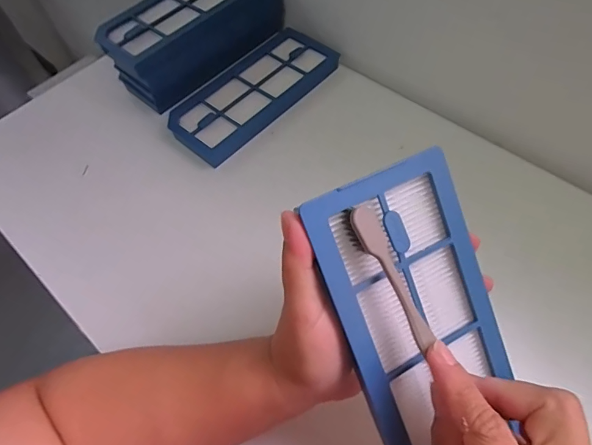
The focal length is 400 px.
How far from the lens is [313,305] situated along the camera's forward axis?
202 millimetres

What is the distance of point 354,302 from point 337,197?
0.177ft

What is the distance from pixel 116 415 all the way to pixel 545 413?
0.746ft

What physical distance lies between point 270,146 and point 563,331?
429mm

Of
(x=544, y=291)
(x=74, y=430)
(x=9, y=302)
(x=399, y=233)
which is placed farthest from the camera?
(x=9, y=302)

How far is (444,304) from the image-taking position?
229mm

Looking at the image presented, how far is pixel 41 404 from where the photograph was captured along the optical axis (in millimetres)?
249

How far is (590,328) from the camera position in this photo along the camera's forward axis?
0.485 metres

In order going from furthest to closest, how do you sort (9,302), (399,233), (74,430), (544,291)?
(9,302) → (544,291) → (74,430) → (399,233)

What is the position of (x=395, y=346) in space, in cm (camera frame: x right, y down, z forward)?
(5.4, 6.7, 22.0)

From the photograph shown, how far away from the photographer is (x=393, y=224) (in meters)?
0.208

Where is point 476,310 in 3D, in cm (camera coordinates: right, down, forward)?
(10.3, 5.0, 23.2)

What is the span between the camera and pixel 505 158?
1.808 feet

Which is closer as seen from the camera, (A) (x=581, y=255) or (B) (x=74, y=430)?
(B) (x=74, y=430)

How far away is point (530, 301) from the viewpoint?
0.540 meters

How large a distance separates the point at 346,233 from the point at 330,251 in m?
0.014

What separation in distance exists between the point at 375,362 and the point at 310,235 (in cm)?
7.6

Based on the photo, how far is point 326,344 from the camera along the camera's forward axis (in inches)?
8.12

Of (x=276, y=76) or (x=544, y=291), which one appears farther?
(x=544, y=291)

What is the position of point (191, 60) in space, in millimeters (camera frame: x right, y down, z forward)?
(-116, -179, 450)

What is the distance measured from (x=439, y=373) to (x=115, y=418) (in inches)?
7.46

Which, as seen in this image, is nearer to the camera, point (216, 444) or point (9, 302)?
point (216, 444)

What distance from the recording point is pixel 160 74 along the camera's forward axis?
43.0 cm
